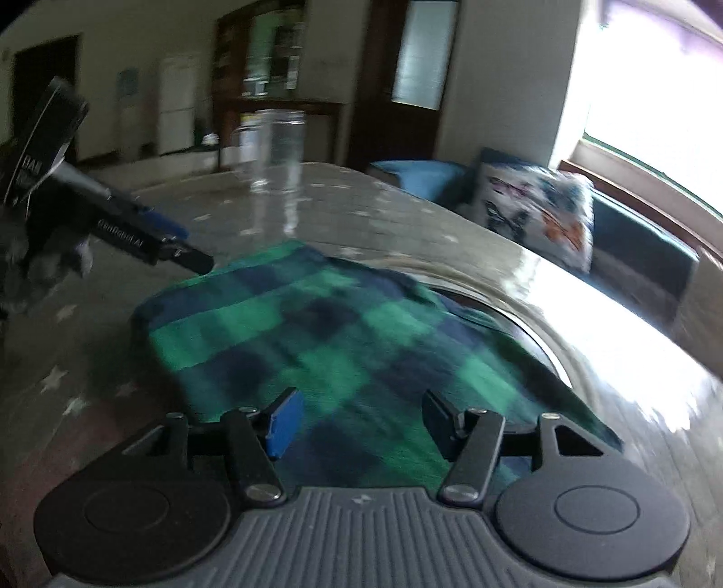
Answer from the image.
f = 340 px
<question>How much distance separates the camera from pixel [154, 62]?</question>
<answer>Approx. 293.1 cm.</answer>
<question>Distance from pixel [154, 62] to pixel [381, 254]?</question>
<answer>Approx. 508.0 cm.</answer>
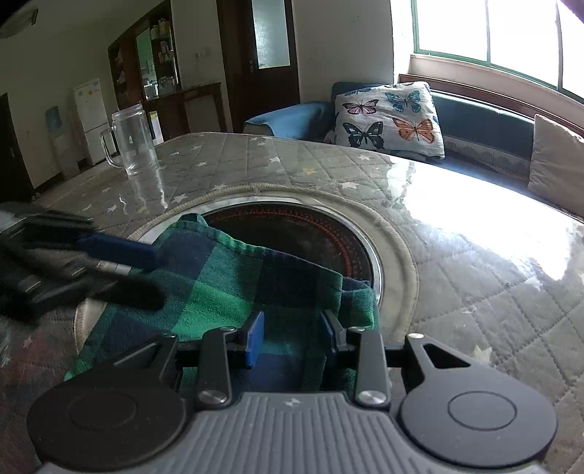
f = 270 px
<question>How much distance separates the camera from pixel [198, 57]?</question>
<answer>Approx. 222.2 cm.</answer>
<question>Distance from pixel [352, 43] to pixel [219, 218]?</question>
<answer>Approx. 190.1 cm.</answer>
